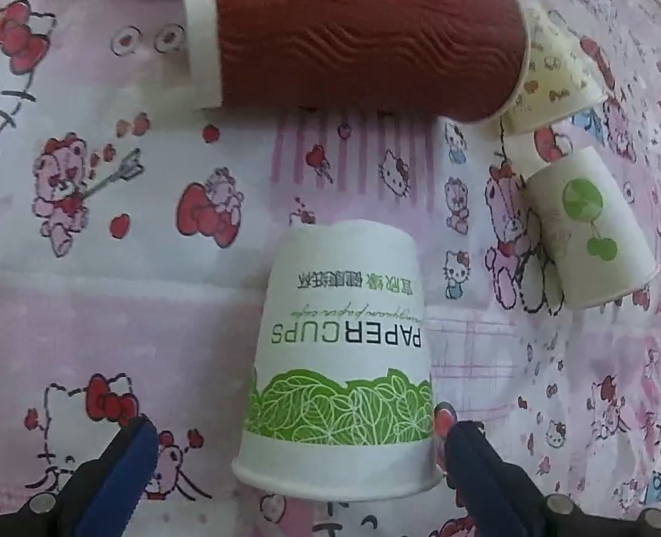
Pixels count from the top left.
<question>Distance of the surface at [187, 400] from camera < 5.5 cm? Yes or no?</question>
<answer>No</answer>
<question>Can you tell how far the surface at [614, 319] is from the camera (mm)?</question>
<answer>239 mm</answer>
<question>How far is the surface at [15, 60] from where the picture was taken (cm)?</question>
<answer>11.5 cm</answer>
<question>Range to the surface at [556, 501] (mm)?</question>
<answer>64 mm</answer>
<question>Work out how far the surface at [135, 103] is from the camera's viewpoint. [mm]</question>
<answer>142 mm</answer>
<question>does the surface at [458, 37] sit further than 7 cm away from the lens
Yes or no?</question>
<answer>Yes</answer>
